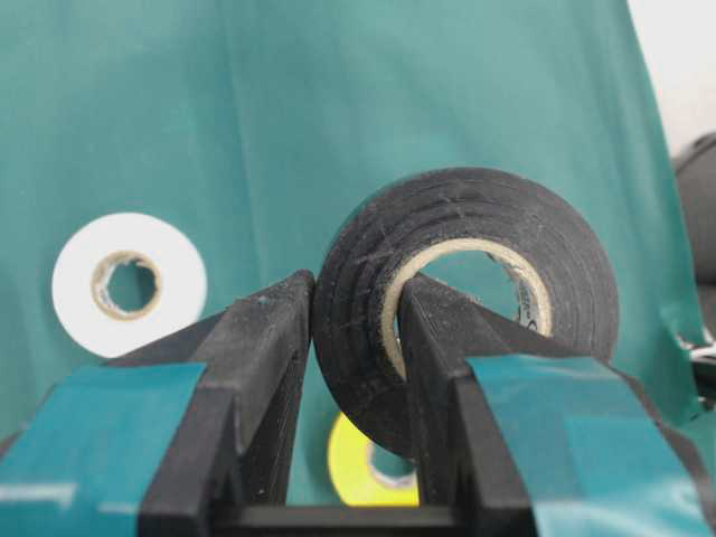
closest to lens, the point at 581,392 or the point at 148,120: The point at 581,392
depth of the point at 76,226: 15 inches
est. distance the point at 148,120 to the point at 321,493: 9 inches
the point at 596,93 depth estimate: 16 inches
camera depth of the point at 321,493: 15 inches
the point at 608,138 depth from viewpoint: 16 inches
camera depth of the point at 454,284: 16 inches
